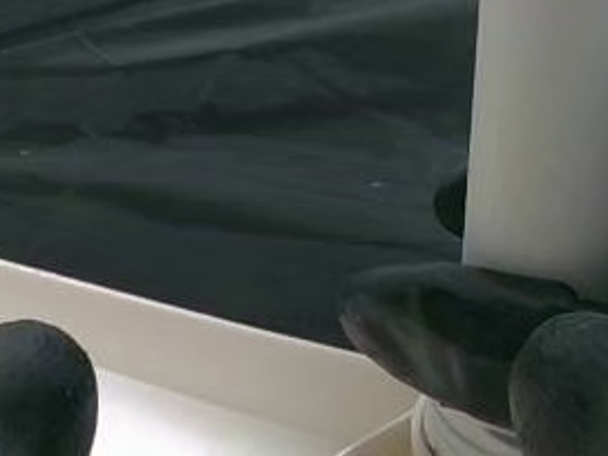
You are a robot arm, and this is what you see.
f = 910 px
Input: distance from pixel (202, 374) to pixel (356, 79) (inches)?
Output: About 6.8 in, straight-line.
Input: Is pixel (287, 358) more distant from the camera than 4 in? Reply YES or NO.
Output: YES
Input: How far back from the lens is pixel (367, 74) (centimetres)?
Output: About 34.8 cm from the camera.
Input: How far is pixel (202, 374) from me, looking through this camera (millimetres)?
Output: Roughly 205 mm from the viewpoint.
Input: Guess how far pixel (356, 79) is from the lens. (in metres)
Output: 0.346 m or so.
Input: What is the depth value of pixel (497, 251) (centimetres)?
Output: Around 15.0 cm.
